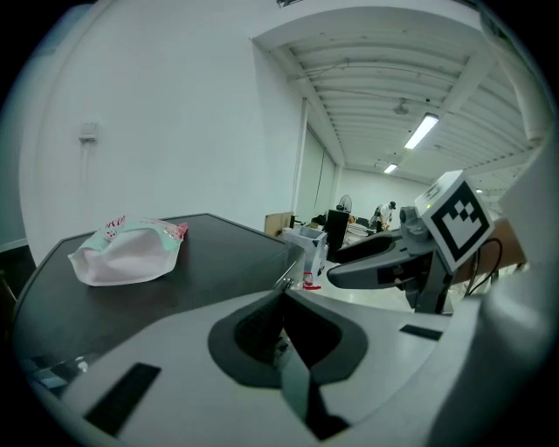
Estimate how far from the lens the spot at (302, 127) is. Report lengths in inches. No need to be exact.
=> Around 62 inches.
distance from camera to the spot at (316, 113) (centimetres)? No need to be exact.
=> Around 179 centimetres.
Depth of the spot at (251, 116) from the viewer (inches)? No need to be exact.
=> Around 35 inches.
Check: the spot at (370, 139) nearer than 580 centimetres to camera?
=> Yes.
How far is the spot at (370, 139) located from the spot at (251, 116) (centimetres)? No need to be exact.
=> Around 312 centimetres.
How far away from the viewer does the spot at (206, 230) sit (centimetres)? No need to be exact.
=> Around 37 centimetres.
